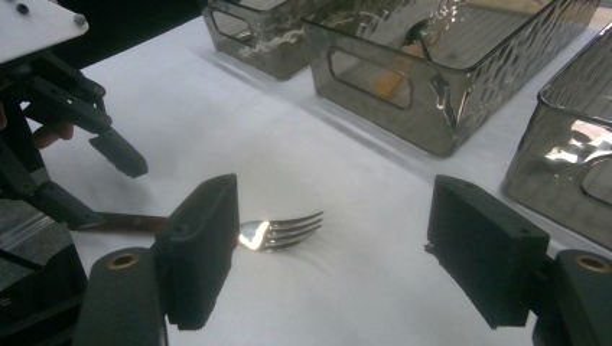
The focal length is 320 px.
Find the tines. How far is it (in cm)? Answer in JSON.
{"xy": [285, 232], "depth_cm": 21.8}
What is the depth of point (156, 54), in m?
0.445
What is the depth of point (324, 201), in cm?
23.1
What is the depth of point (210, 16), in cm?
37.6
